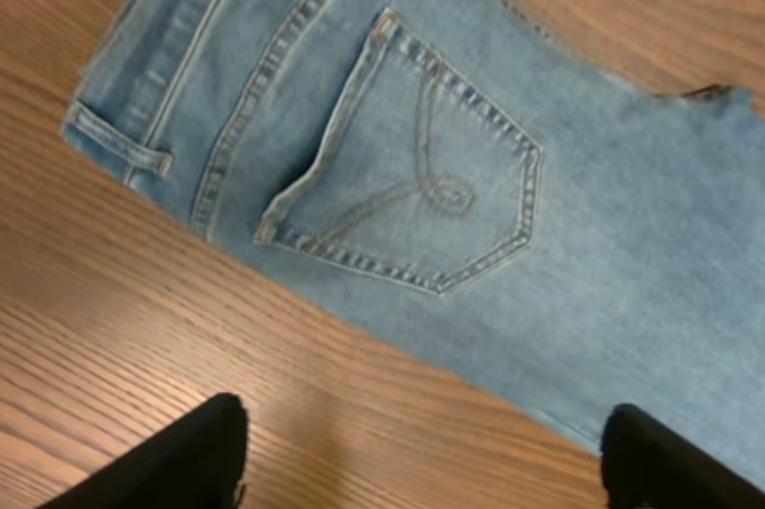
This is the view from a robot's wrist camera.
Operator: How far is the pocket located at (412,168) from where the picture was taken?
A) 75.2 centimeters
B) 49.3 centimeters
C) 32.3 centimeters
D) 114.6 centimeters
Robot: C
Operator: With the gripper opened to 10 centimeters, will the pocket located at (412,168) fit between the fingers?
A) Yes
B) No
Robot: B
